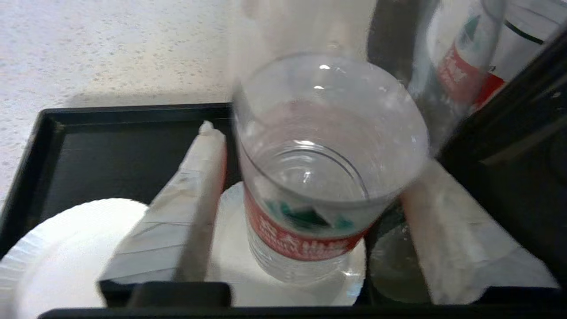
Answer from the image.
[request] I want to know how far point [106, 250] is from the white coaster seen at [230, 257]. Report lengths in millimeters.
[reply] 77
[request] If I'm looking through this camera, how far away is the white coaster seen at [230, 257], in millimeters?
[reply] 169
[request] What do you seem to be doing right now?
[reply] Gripping or placing a clear container
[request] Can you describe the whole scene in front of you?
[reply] A clear, open-topped container with a red band and white lettering stands between my two wrapped gripper fingers, above a white plate. Another white plate is at the lower left, and a black tray lies on a pale speckled surface. At the upper right there is another clear item with a red label, beside dark and white objects that are only partly in view.
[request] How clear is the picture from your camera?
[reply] The picture is fairly soft, with some blur around the edges, but it is bright enough to make out the main objects.
